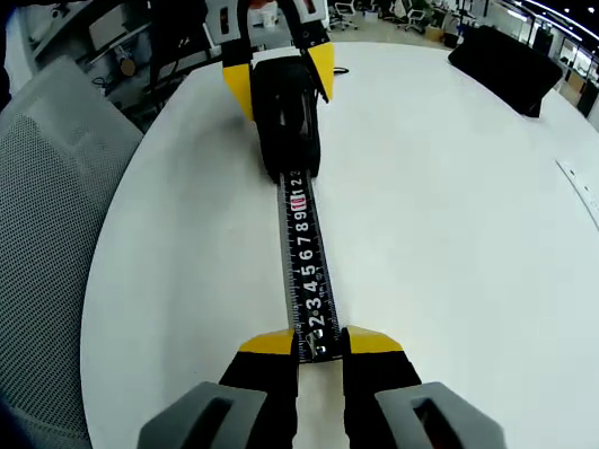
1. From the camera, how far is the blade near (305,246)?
145 mm
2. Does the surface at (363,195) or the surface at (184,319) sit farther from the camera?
the surface at (363,195)
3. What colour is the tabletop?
White
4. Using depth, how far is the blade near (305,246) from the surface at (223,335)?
75 mm
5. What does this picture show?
Two grippers with yellow-edged fingers hold a tape measure stretched out over a white table in an office-like room.
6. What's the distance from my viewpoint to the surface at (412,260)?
141 mm
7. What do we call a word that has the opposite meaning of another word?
It is called an antonym.
